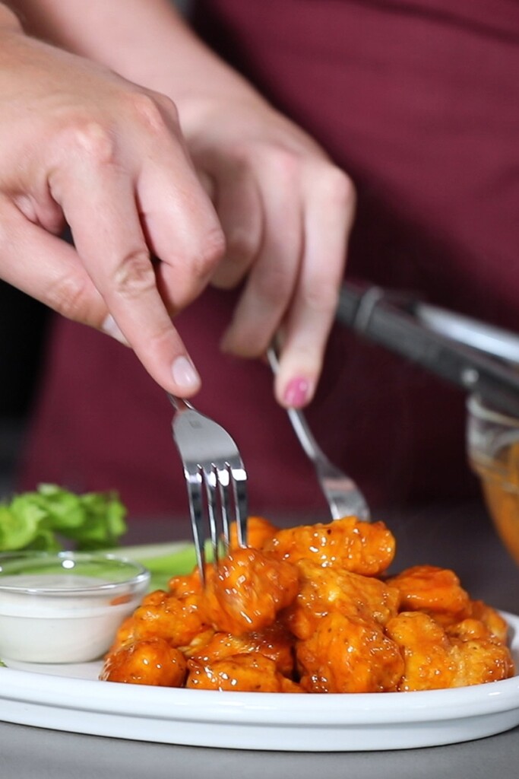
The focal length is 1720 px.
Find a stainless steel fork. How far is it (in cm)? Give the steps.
Position in the image: (210, 480)
Edges: (187, 400), (226, 551)
Size in pixels = √((226 - 187)² + (551 - 400)²) = 156 px
True size ≈ 5.8 cm
Depth = focal length × true size / size in pixels = 1720 × 5.8 / 156 = 63.9 cm
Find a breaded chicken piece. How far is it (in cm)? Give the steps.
Position in the image: (337, 545)
Edges: (266, 543), (393, 548)
Size in pixels = √((393 - 266)² + (548 - 543)²) = 127 px
True size ≈ 4.9 cm
Depth = focal length × true size / size in pixels = 1720 × 4.9 / 127 = 66.4 cm
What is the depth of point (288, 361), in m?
0.831
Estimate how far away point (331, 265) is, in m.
0.840
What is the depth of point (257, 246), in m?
0.824
